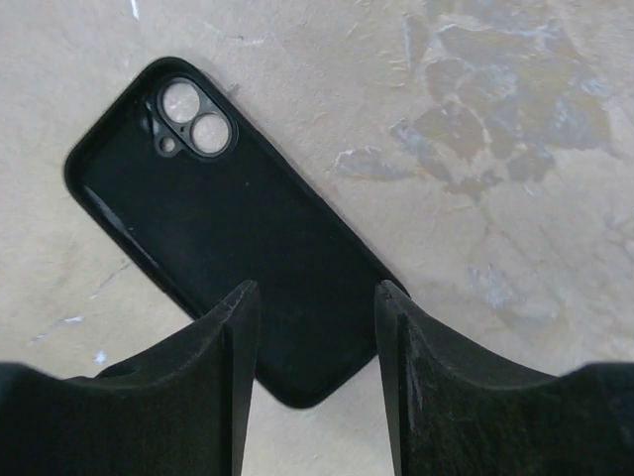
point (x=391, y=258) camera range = 19 cm.
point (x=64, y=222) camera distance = 19 cm.
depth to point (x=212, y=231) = 19 cm.
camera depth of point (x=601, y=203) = 18 cm.
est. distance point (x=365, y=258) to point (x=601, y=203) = 10 cm.
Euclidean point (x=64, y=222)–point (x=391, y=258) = 15 cm.
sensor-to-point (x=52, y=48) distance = 18 cm.
